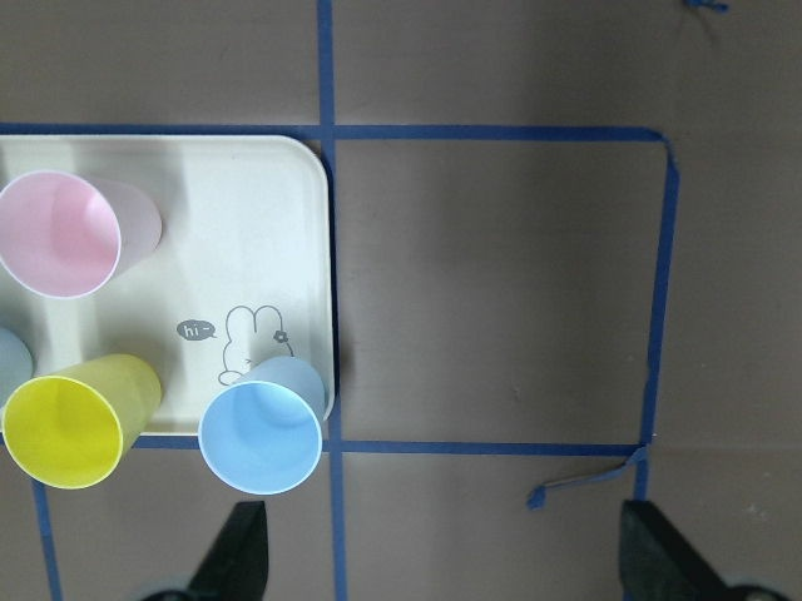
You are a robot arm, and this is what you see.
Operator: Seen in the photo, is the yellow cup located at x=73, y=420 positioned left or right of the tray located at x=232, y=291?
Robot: left
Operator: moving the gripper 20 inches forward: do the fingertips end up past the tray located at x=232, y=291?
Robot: Yep
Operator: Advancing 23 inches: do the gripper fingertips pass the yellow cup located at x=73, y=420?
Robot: Yep
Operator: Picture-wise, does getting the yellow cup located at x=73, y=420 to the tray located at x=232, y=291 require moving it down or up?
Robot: up
